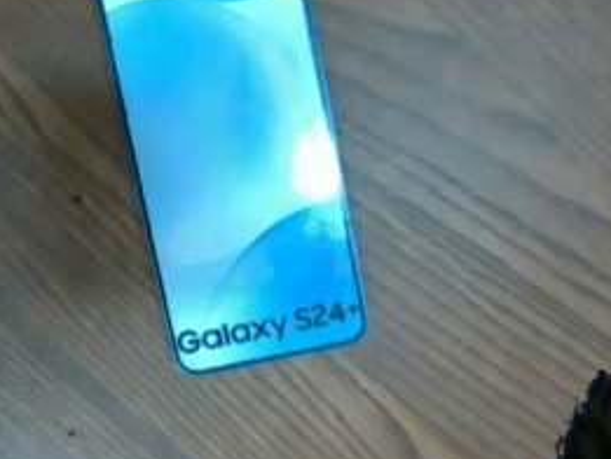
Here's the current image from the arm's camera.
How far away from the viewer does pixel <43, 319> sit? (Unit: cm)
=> 28.9
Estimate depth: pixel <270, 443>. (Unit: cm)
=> 31.2
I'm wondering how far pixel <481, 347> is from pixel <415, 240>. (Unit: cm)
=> 5.2
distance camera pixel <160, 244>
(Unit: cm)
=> 28.2
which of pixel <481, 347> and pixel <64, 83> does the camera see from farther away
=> pixel <481, 347>
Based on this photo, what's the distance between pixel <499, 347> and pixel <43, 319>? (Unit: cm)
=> 18.0
